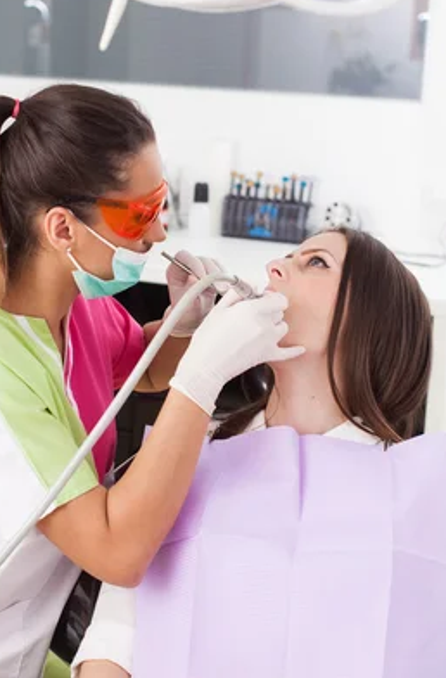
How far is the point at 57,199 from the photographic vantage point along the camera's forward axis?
135 cm

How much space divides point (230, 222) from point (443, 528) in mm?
1825

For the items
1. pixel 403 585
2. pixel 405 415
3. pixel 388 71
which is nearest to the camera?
pixel 403 585

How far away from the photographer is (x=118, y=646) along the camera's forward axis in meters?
1.30

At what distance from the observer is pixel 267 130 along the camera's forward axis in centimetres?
311

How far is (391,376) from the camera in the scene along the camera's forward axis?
144 cm

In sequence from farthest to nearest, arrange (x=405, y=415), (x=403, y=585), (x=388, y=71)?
(x=388, y=71) > (x=405, y=415) > (x=403, y=585)

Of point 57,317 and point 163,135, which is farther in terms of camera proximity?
point 163,135

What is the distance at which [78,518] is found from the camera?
4.00ft

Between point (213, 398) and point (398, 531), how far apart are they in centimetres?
23

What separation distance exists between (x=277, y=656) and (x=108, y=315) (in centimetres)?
56

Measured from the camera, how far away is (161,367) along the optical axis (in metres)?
1.69

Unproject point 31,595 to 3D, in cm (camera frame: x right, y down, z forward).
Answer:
(-21, 28, 137)

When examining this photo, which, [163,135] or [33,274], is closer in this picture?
[33,274]

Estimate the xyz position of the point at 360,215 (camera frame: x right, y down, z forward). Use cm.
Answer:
(33, -30, 304)

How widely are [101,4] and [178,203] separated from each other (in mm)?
574

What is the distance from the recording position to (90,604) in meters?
1.42

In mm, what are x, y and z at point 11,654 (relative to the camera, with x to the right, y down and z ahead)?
(-230, 343, 1353)

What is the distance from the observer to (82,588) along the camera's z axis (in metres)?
1.42

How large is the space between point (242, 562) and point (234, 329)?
240mm

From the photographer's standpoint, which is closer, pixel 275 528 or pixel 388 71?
pixel 275 528

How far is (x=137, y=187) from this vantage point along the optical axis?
137 cm

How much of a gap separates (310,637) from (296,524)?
0.12 metres
